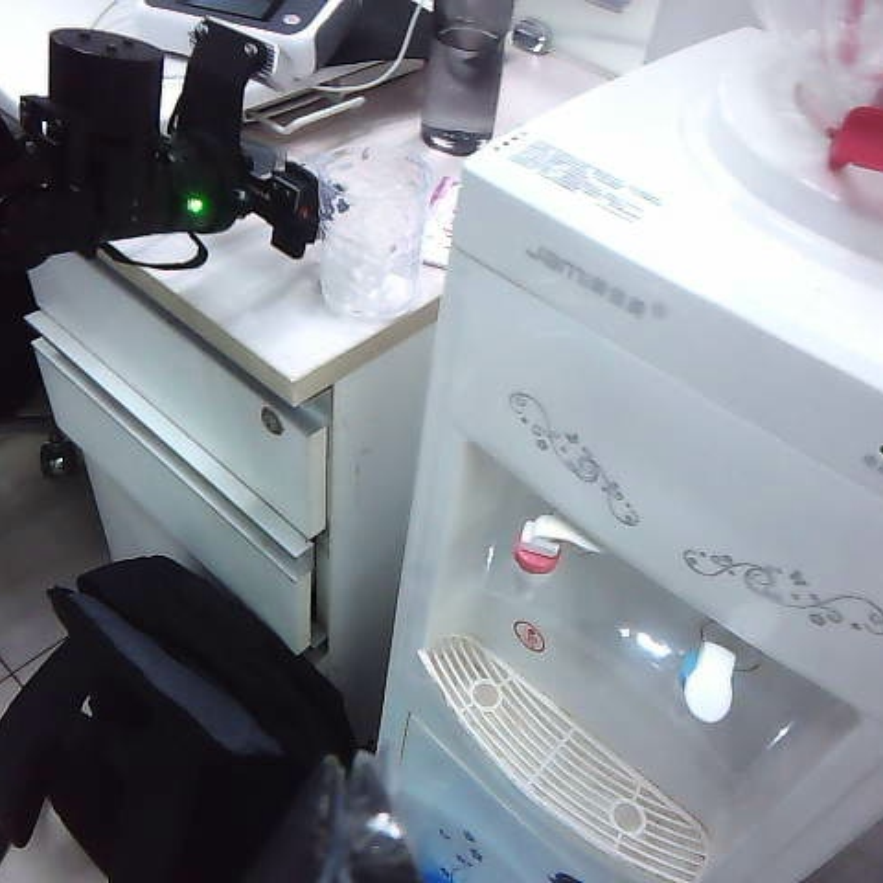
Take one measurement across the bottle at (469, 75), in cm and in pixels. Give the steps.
Real size ≈ 7.1 cm
Edges: (424, 69), (501, 80)
Size in the image = √((501 − 424)² + (80 − 69)²) = 78 px
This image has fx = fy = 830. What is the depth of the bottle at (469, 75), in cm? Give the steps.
Depth = focal length × real size ÷ size in the image = 830 × 7.1 ÷ 78 = 75.6 cm
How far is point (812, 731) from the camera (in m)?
0.41
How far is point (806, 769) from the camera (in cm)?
41.1
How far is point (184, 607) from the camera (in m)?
0.84
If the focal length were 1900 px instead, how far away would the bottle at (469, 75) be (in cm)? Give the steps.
Depth = focal length × real size ÷ size in the image = 1900 × 7.1 ÷ 78 = 172.9 cm
